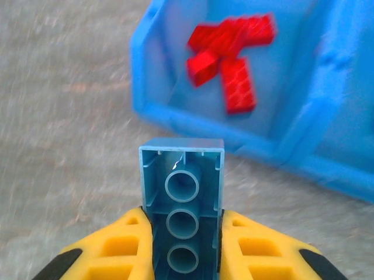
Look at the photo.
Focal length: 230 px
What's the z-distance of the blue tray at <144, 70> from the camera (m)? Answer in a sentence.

Along the camera's viewing axis, the blue tray at <144, 70> is 0.196 m out.

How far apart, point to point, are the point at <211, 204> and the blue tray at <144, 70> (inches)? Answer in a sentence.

The blue tray at <144, 70> lies at a distance from the point at <211, 204> of about 5.6 in.

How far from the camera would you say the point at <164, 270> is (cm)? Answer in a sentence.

The point at <164, 270> has a depth from the camera of 9.5 cm.

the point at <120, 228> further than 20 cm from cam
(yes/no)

no

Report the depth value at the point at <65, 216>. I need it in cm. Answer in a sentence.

The point at <65, 216> is at a depth of 25.0 cm.

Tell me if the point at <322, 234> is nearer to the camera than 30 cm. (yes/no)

yes

